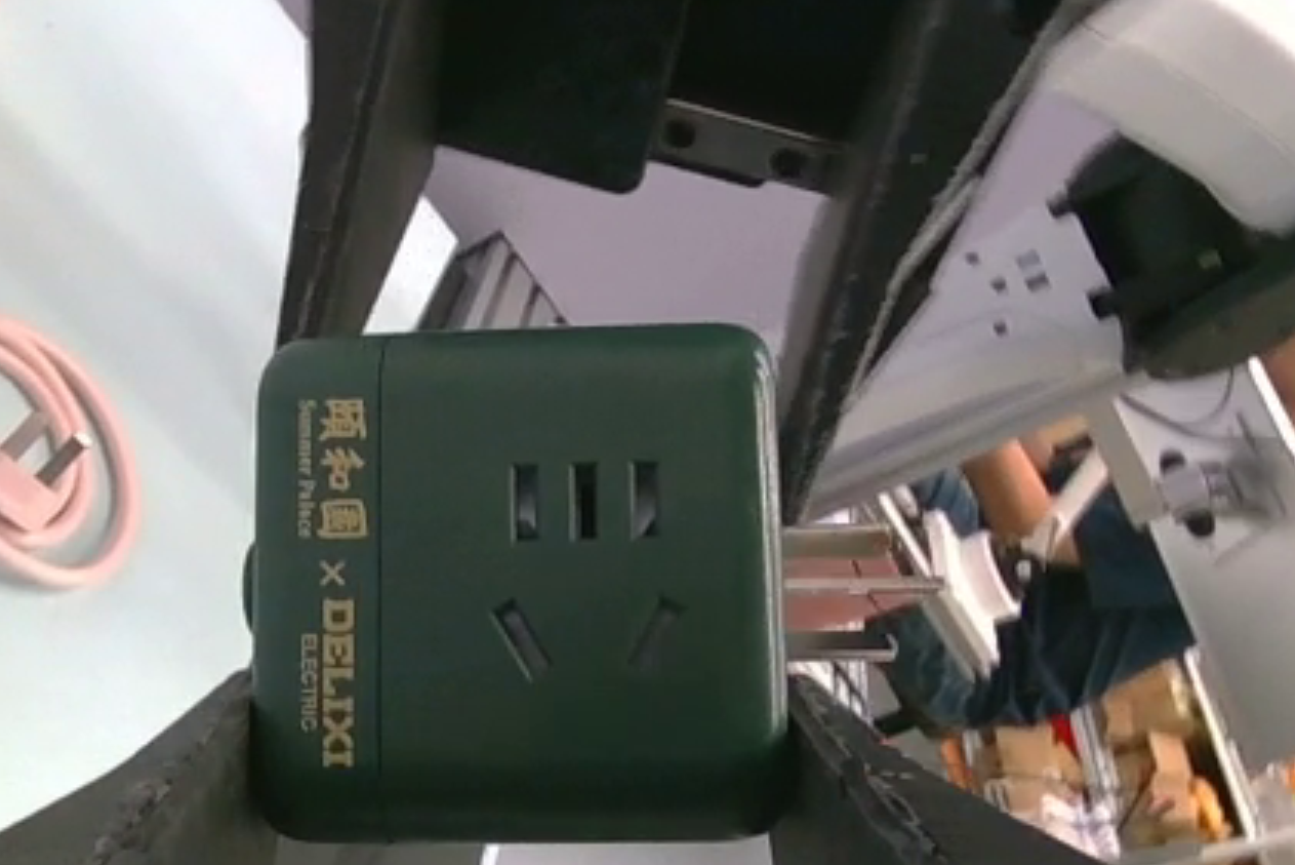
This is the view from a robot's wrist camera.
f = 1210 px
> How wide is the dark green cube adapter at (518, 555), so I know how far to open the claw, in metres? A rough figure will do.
It measures about 0.06 m.
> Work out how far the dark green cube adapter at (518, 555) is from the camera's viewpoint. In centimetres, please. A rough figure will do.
I'd estimate 13 cm.
